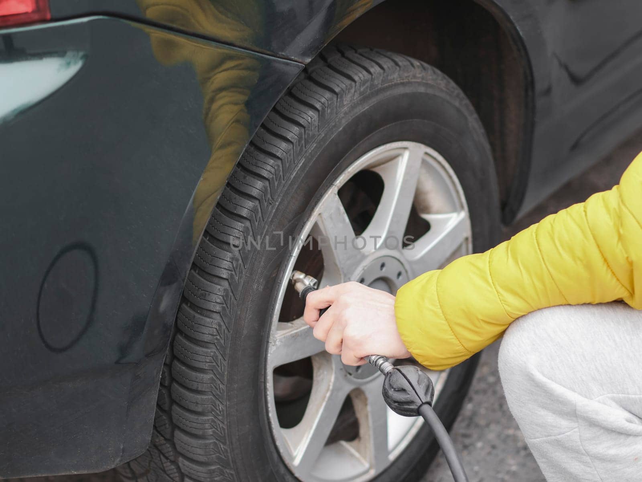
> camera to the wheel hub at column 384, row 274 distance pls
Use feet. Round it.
4
